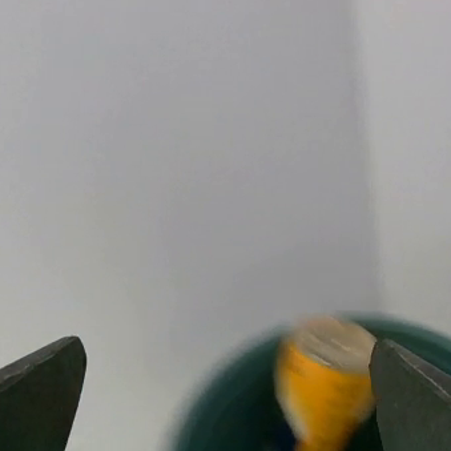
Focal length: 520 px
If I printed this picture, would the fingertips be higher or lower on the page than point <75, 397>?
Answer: higher
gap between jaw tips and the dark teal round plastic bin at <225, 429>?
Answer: ~24.2 cm
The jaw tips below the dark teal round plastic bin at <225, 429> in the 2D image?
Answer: no
